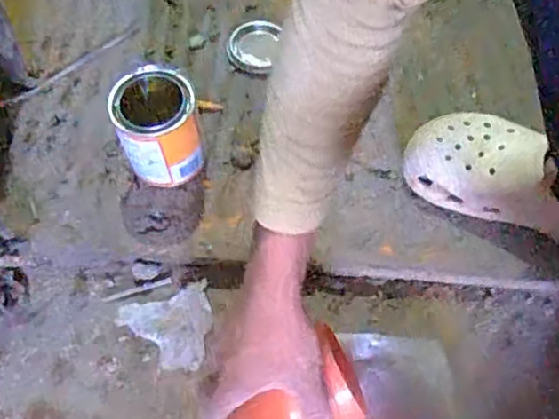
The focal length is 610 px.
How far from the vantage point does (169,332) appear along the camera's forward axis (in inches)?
23.45

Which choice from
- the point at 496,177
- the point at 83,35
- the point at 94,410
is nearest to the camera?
the point at 94,410

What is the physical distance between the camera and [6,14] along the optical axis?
0.679 m

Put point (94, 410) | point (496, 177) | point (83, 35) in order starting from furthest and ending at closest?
point (83, 35) → point (496, 177) → point (94, 410)

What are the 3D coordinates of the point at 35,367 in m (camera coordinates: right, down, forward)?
(-0.225, 0.147, 0.566)

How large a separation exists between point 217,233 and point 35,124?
0.756 feet

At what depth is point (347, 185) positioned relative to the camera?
64.3cm

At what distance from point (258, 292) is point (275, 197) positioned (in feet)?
0.338

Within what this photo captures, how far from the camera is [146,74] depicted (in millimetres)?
596

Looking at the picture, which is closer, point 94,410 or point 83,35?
point 94,410

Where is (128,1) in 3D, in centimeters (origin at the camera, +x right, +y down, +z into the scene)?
(-18.8, -25.9, 76.1)

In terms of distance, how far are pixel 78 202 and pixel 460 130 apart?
405 mm

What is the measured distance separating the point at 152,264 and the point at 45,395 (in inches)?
6.13

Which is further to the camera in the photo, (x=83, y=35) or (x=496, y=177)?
(x=83, y=35)

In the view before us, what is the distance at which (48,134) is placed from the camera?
2.162 ft

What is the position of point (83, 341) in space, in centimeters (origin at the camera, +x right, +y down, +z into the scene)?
(-18.7, 12.6, 58.5)

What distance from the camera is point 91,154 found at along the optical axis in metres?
0.666

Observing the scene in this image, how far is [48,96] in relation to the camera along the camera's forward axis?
0.683 metres

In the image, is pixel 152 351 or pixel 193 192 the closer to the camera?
pixel 152 351

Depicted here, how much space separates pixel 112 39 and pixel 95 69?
0.182ft

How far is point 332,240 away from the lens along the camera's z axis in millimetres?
629

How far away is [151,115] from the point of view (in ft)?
1.939

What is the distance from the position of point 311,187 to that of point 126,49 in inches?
11.15
